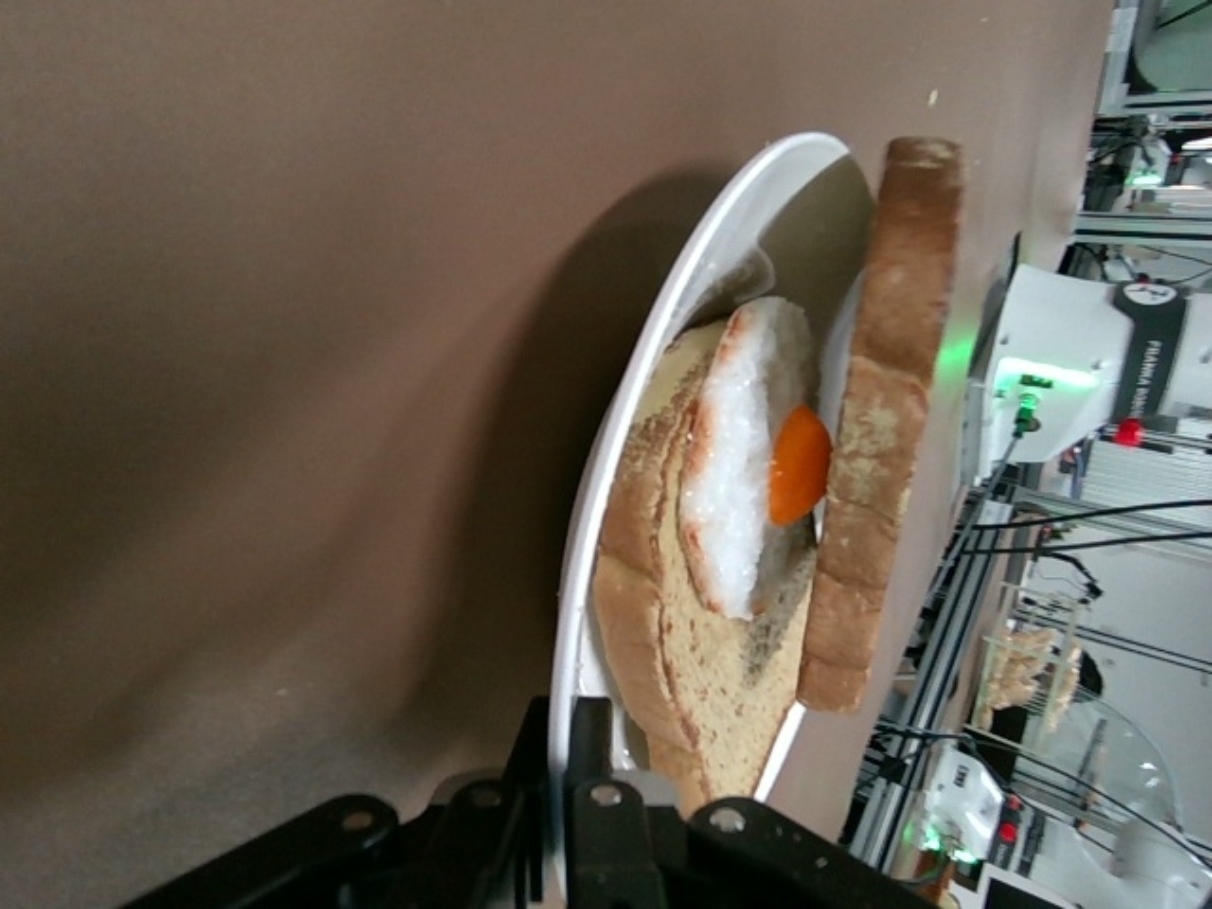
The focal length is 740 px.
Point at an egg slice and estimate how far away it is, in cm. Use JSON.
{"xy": [754, 468], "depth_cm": 18.2}
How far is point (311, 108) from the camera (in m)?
0.109
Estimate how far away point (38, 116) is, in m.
0.083
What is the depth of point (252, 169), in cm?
10.4
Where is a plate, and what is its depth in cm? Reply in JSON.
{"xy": [784, 228], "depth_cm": 19.0}
